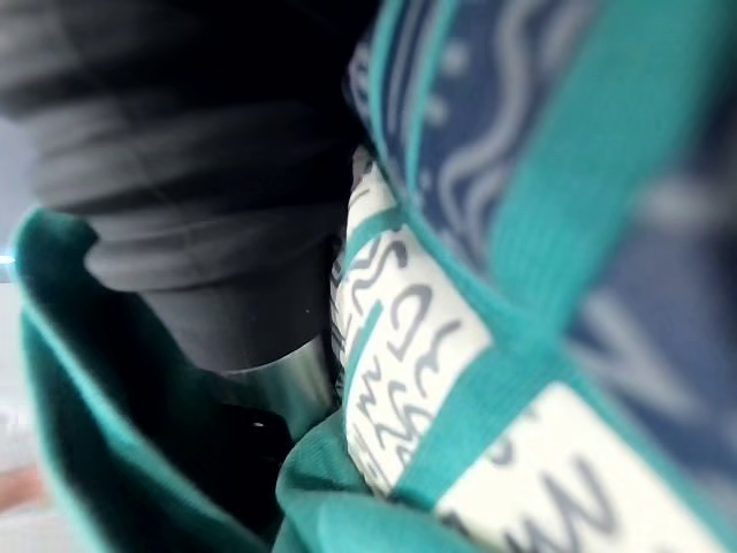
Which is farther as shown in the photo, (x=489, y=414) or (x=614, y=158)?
(x=489, y=414)

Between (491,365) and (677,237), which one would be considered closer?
(677,237)

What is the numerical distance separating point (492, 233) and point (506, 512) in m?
0.057

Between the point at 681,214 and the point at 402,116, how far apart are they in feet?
0.158

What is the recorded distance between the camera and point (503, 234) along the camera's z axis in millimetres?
65

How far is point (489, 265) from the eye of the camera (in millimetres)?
70

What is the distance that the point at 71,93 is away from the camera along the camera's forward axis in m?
0.052

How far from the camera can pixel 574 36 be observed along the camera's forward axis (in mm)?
39

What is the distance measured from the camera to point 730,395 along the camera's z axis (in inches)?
1.80

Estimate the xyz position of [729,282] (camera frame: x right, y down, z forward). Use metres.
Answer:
(0.049, -0.001, 0.045)

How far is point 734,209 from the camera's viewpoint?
4.5 cm

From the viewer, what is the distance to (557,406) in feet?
0.209

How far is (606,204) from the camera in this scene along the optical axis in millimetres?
39

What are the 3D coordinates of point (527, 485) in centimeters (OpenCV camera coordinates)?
(3.3, 3.8, 6.7)

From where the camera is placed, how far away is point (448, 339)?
0.264 feet

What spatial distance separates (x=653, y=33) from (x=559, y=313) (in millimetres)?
41

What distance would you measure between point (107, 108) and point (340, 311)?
0.050 m

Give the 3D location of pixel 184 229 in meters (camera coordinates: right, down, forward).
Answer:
(-0.033, -0.011, 0.066)

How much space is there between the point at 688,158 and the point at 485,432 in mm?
58

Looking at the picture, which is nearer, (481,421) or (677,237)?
(677,237)
